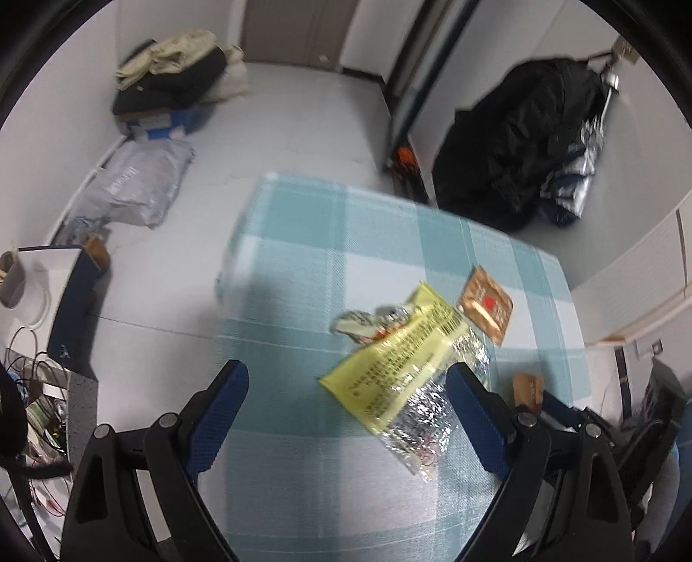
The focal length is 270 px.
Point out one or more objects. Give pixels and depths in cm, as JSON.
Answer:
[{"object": "yellow wrapper", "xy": [398, 363], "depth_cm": 15.5}, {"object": "checked cloth", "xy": [303, 268], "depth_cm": 17.2}, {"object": "dark coat", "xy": [519, 143], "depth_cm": 27.1}, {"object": "crumpled scrap", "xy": [363, 322], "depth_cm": 15.3}]

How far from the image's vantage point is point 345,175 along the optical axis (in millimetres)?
809

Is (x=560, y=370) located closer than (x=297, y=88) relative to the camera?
Yes

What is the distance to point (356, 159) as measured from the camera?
2.857 feet

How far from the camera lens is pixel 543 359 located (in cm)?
19.9

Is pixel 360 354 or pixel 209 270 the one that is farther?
pixel 209 270

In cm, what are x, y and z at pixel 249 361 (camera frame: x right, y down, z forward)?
(-5.2, 3.7, 13.7)

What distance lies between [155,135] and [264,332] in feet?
3.36

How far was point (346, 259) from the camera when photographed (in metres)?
0.18

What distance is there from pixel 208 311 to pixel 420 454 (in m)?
0.49

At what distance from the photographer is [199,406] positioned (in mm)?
71

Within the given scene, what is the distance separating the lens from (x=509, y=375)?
18.1 cm

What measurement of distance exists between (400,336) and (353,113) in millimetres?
1273

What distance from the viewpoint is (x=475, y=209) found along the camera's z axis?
0.39 m

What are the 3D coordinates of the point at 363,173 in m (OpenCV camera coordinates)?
(0.063, -0.412, 0.838)

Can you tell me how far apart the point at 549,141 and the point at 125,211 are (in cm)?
86.5

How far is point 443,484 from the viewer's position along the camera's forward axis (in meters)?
0.13

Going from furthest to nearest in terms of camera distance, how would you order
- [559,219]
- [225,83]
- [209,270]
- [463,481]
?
1. [225,83]
2. [209,270]
3. [559,219]
4. [463,481]
